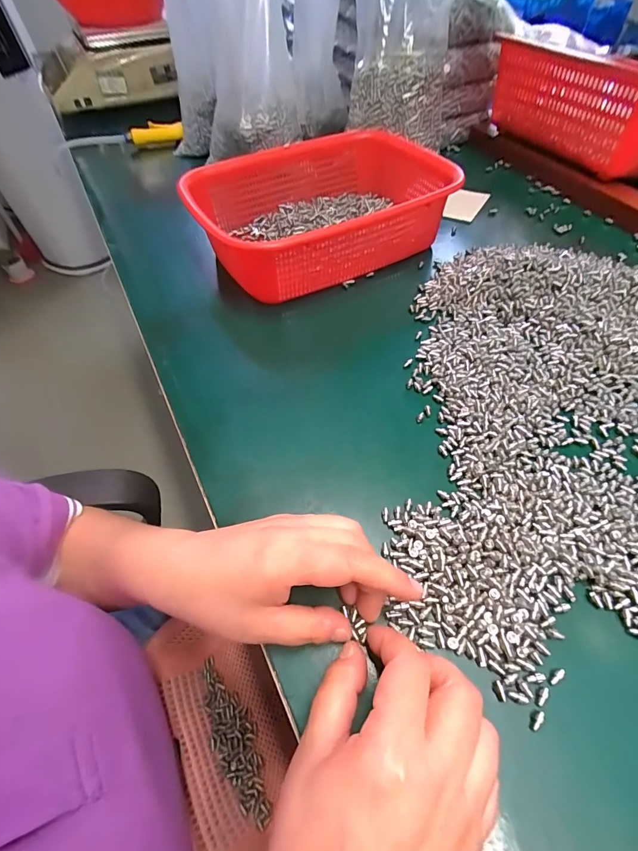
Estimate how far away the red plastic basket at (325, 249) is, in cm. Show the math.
Edge pixels: (208, 240), (463, 175)
Physical size: about 31.3 cm
Apparent size = sqrt((463 - 208)^2 + (240 - 175)^2) = 263 px
Focal length: about 370 px
Depth = focal length * physical size / apparent size = 370 * 31.3 / 263 = 44.0 cm
